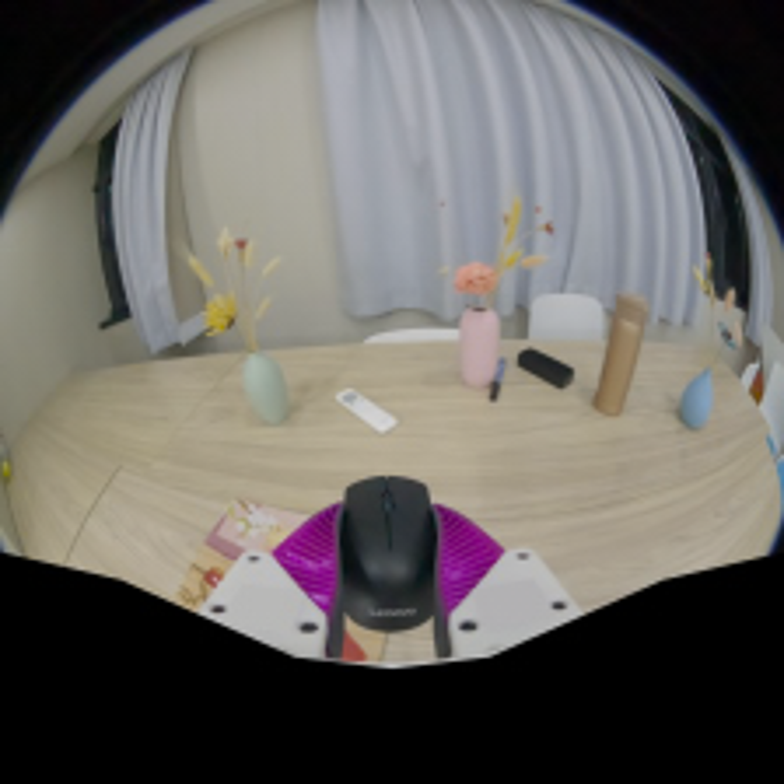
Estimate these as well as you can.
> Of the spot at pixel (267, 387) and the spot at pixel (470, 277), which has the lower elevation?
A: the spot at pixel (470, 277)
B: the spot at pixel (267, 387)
B
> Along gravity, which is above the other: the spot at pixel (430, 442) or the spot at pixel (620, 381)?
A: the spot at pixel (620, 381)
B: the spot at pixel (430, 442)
A
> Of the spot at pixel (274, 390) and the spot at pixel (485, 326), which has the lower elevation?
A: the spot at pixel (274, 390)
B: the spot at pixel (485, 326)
A
